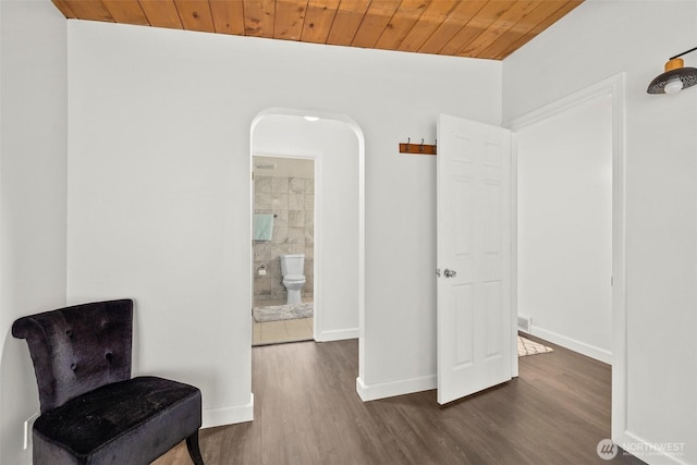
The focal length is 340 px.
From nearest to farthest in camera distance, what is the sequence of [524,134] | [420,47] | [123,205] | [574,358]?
1. [123,205]
2. [420,47]
3. [574,358]
4. [524,134]

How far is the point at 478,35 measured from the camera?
7.62ft

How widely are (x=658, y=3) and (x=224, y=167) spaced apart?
98.0 inches

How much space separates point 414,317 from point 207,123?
6.44 ft

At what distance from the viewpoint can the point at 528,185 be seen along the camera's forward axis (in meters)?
3.92

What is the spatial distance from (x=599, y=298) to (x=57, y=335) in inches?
159

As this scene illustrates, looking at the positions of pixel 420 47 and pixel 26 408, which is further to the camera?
pixel 420 47

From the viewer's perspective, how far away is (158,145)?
6.91 ft

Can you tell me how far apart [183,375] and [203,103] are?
1.72 m

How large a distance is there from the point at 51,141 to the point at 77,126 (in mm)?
210

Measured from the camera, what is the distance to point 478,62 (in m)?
2.71

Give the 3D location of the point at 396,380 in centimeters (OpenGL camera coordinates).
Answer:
(36, -109, -250)

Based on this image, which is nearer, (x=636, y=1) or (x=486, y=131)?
(x=636, y=1)

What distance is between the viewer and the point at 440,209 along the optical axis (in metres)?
2.33

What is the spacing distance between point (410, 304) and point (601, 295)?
2.00 meters

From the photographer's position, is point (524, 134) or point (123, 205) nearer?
point (123, 205)

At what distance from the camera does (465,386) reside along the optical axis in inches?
95.7

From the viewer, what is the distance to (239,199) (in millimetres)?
2219

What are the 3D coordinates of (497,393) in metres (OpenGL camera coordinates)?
(1.10, -1.19, -2.51)

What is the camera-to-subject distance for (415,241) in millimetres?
2553

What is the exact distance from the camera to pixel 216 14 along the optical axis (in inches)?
78.9

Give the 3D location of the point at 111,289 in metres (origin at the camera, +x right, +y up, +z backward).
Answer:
(-1.43, -0.34, -2.05)

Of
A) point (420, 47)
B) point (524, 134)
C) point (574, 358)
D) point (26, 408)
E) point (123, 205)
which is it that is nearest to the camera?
point (26, 408)
